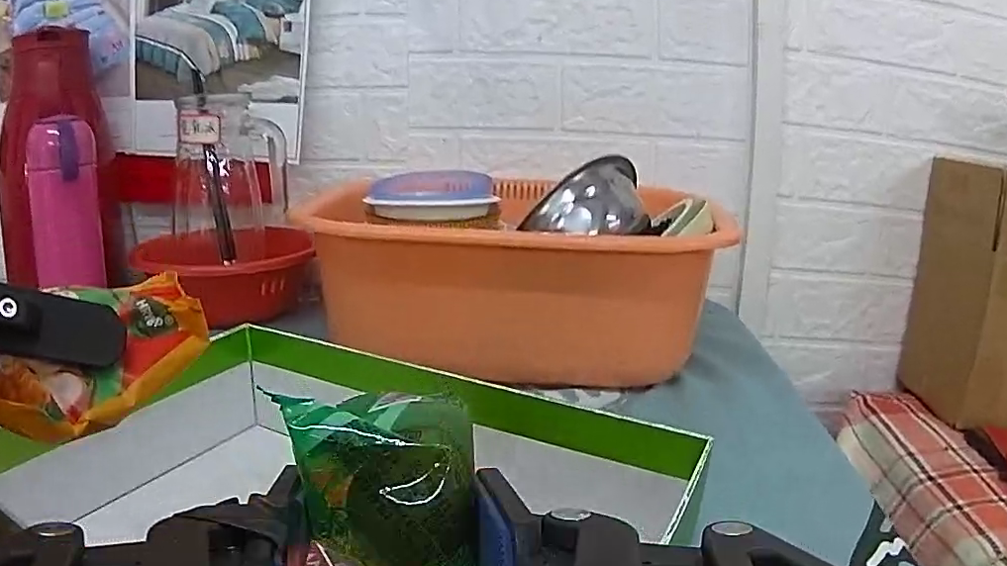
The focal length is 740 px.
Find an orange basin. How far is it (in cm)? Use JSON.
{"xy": [520, 283], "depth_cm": 46.2}
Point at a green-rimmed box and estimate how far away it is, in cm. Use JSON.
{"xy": [589, 426], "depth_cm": 31.9}
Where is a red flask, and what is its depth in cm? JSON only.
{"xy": [49, 81], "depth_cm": 62.4}
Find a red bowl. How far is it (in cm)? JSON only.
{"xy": [223, 273], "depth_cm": 59.1}
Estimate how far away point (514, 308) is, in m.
0.47
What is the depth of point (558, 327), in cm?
47.2
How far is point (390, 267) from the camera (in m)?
0.48
